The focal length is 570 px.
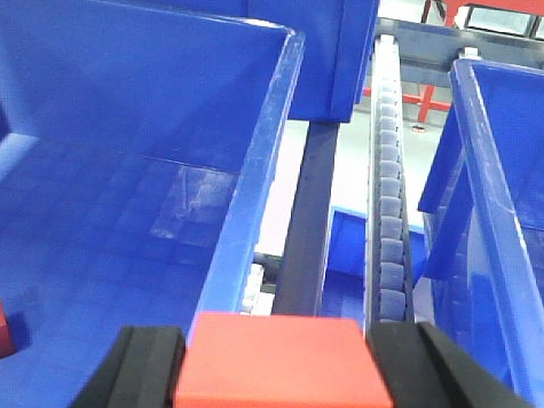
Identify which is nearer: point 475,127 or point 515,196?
point 475,127

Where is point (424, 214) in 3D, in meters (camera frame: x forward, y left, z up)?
(0.620, -0.166, -0.012)

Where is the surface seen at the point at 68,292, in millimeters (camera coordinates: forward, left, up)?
(472, 169, -74)

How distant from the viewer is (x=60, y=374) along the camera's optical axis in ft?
1.351

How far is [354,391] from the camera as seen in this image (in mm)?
87

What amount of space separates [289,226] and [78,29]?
0.284 m

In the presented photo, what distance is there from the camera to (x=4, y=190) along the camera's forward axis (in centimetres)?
56.5

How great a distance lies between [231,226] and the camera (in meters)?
0.310

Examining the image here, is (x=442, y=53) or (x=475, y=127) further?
(x=442, y=53)

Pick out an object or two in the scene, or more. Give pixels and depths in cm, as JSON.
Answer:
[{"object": "red cube", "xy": [283, 405], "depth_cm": 8.4}, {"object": "roller track", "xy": [389, 205], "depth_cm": 63.4}, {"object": "royal-blue crate", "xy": [251, 216], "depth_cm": 31.9}]

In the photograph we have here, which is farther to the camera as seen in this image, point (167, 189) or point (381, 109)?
point (381, 109)

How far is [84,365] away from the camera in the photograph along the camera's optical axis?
42.0 centimetres

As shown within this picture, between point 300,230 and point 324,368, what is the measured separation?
0.446 meters

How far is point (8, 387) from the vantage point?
1.311ft

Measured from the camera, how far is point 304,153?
2.125ft

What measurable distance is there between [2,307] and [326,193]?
31.8 centimetres

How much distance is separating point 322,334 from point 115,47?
0.524 metres

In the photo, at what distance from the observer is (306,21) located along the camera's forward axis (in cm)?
60.6
